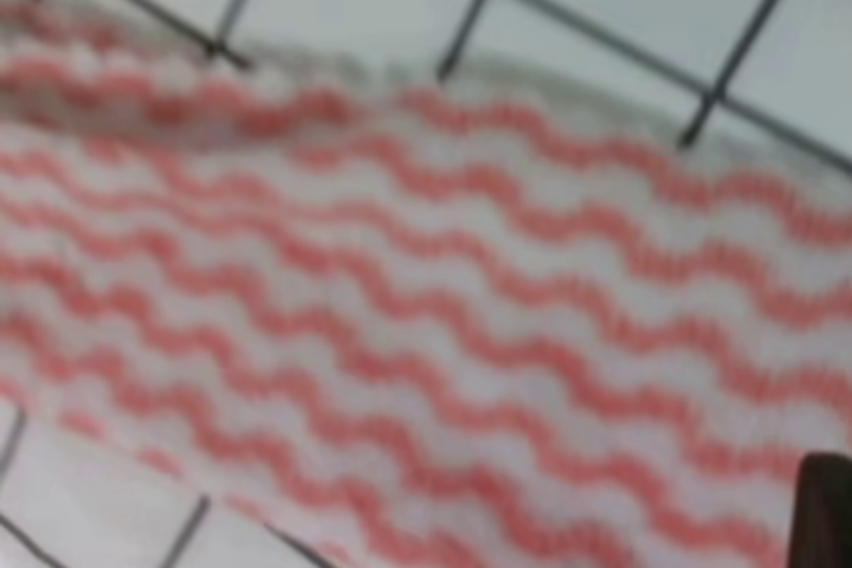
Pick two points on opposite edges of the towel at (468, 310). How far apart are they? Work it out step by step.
Physical span ~ 9.4 cm
Edges: (402, 563), (523, 104)
Span in the image = sqrt((523 - 402)**2 + (563 - 104)**2) = 475 px
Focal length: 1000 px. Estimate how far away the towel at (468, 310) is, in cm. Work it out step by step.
Distance = focal length * physical span / span in the image = 1000 * 9.4 / 475 = 19.8 cm
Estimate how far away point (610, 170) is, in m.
0.187
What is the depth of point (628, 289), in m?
0.186
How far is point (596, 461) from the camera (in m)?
0.190
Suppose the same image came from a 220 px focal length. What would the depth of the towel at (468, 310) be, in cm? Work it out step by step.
Distance = focal length * physical span / span in the image = 220 * 9.4 / 475 = 4.4 cm
